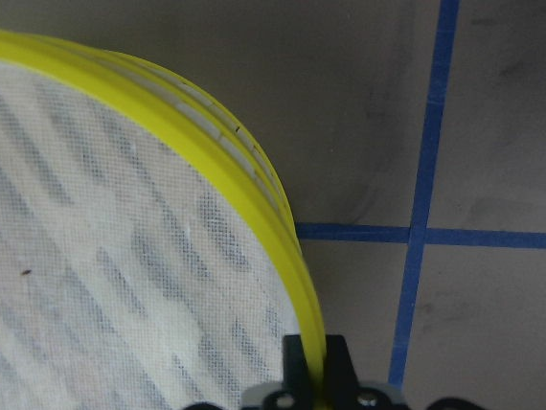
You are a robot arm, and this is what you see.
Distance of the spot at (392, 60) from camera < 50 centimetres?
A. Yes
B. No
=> A.
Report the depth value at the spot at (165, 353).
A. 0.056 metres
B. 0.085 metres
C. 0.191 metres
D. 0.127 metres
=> C.
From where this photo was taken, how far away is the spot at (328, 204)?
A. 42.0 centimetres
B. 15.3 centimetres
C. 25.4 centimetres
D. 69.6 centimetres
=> C.
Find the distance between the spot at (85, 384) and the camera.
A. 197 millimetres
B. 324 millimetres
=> A.
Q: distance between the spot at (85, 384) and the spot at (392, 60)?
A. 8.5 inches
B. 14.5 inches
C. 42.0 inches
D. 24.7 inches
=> A.
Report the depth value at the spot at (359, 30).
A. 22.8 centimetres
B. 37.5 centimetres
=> A.
